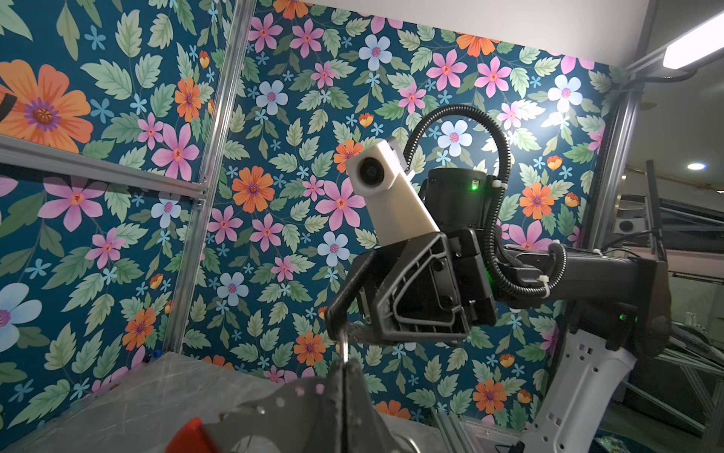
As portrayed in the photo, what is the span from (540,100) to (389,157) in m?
0.71

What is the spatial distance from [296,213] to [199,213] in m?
0.26

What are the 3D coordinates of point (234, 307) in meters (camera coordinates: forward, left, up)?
(0.701, 0.311, -0.203)

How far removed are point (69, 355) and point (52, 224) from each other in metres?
0.22

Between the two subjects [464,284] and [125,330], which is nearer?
[464,284]

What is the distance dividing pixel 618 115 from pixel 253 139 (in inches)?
37.08

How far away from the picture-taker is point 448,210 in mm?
243

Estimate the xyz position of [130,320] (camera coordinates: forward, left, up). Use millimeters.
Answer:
(552, 471, -186)

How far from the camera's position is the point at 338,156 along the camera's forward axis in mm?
682

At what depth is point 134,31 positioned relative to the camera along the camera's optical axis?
1.389 ft

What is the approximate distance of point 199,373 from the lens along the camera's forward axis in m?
0.60

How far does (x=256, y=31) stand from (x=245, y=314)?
2.385 ft

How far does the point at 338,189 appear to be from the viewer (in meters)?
0.68

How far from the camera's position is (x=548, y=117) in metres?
0.66

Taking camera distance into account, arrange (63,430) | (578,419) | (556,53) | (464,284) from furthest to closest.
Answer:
(556,53), (63,430), (578,419), (464,284)

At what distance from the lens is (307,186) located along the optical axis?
688mm

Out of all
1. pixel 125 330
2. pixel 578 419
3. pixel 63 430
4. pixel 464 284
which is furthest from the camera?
pixel 125 330

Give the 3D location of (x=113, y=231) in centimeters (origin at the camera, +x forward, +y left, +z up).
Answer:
(47.1, 43.4, -0.3)

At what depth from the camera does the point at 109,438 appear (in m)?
0.40

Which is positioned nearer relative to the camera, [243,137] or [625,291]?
[625,291]

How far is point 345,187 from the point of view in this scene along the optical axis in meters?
0.68

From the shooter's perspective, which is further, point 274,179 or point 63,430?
point 274,179

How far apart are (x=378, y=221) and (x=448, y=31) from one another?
71.0 cm
